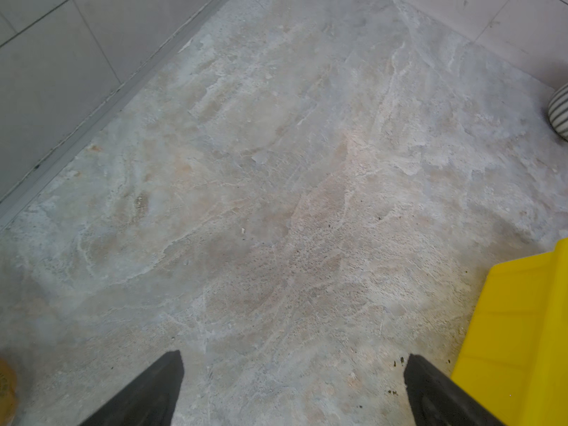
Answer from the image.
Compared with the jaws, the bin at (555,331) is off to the right.
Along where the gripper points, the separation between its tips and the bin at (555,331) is 2.3 inches.
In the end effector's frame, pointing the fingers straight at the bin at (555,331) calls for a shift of 7.5 inches right and 2.5 inches down.
